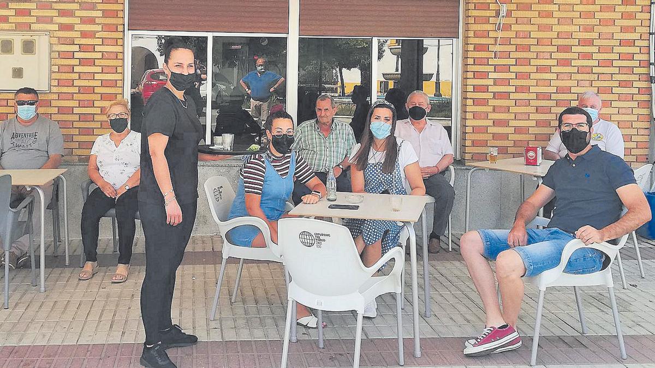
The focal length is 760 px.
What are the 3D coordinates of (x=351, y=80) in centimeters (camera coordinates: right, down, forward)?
(25, -108, 792)

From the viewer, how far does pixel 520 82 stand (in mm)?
7848

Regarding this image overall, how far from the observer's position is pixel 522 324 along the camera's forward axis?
480 centimetres

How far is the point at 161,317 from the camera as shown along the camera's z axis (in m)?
4.22

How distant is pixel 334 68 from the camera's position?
25.9ft

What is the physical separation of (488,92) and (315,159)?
2069 mm

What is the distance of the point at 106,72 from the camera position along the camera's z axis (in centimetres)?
739

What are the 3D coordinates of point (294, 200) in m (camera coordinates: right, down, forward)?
(-0.30, 0.15, 6.80)

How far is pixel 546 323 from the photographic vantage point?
4.83 meters

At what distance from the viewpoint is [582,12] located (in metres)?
7.79

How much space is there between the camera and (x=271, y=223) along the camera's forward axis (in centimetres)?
483

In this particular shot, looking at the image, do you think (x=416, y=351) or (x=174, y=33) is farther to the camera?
(x=174, y=33)

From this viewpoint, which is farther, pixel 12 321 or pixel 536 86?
pixel 536 86

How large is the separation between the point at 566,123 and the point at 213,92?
4.23 meters

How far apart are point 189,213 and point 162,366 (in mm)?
788

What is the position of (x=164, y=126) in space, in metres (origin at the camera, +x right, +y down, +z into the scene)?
(-0.80, -0.28, 3.72)

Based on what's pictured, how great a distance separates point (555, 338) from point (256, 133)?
4154mm

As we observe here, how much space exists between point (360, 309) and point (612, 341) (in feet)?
5.86

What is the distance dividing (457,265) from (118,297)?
281 cm

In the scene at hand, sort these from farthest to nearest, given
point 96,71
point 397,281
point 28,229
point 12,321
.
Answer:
1. point 96,71
2. point 28,229
3. point 12,321
4. point 397,281

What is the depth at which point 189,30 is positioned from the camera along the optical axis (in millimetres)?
7598

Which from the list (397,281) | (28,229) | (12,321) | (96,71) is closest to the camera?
(397,281)

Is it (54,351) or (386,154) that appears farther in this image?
(386,154)
